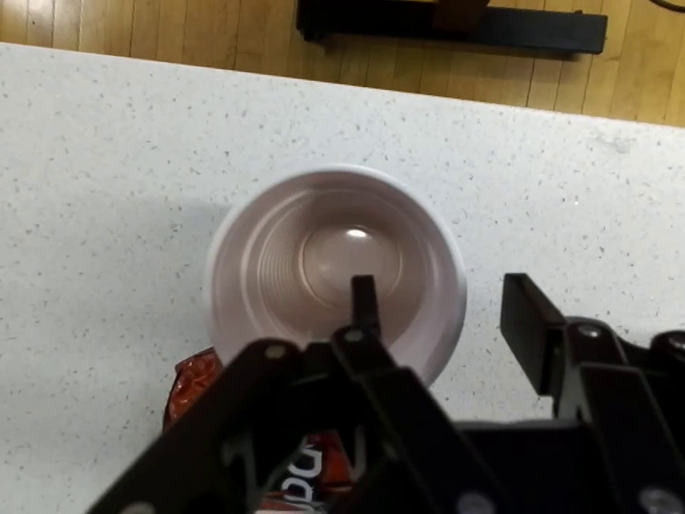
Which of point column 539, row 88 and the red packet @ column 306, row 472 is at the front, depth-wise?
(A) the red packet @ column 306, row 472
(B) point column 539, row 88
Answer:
(A) the red packet @ column 306, row 472
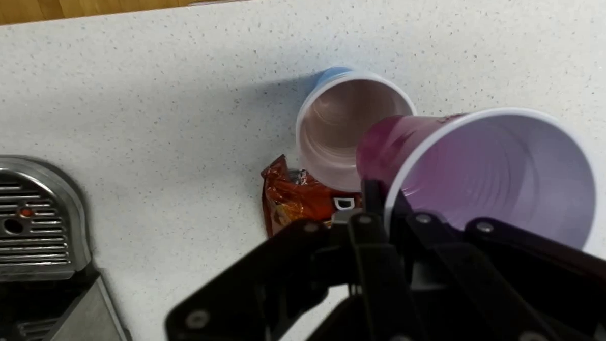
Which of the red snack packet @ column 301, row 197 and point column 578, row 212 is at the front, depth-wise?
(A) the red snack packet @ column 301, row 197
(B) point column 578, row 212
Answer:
(B) point column 578, row 212
